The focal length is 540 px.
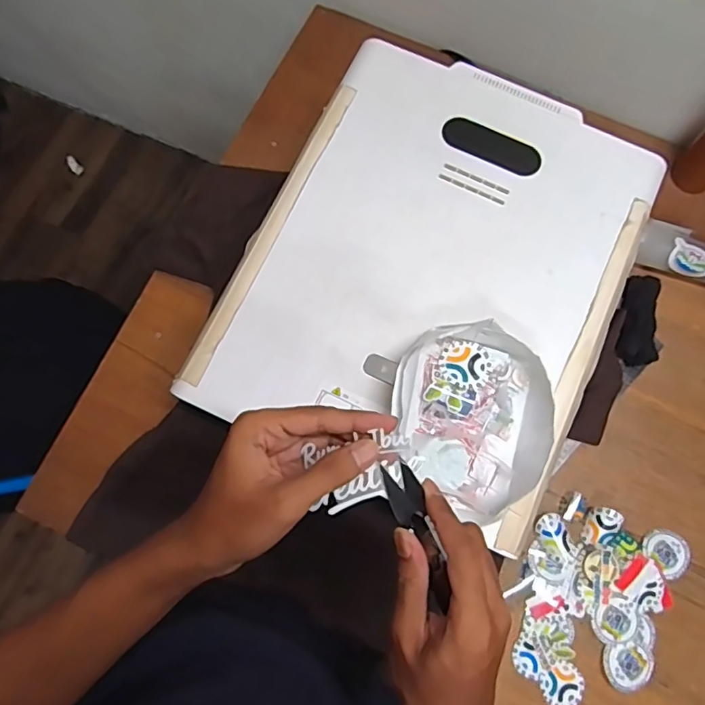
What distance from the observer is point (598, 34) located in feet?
2.77

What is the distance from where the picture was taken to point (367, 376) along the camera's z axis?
1.897ft

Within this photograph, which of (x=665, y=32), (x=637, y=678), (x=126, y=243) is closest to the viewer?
(x=637, y=678)

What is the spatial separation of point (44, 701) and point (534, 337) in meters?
0.51

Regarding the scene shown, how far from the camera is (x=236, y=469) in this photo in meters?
0.33

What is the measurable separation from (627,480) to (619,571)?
0.377 ft

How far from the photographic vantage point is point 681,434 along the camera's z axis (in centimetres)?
73.1

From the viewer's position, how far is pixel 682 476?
71.8 cm

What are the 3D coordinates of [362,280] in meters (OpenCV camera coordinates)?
(0.011, -0.080, 0.600)

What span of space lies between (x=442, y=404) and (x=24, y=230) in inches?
63.57

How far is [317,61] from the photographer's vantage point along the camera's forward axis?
0.85 metres

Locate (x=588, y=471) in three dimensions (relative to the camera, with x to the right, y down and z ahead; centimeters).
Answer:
(31.4, 15.9, 71.9)

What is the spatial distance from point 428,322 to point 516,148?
0.25m

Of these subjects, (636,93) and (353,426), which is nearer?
(353,426)

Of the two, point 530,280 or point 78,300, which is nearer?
point 530,280

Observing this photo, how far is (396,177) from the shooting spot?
62.9 cm

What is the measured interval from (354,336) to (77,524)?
42.7 centimetres

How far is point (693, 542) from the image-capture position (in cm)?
69.6

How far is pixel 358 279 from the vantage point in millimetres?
600

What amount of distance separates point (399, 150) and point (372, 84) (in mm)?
97

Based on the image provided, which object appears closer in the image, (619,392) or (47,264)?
(619,392)

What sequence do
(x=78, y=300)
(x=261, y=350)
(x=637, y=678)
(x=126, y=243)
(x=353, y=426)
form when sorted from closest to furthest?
(x=353, y=426), (x=261, y=350), (x=637, y=678), (x=78, y=300), (x=126, y=243)

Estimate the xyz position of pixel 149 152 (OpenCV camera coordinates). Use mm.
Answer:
(-644, -633, 1708)
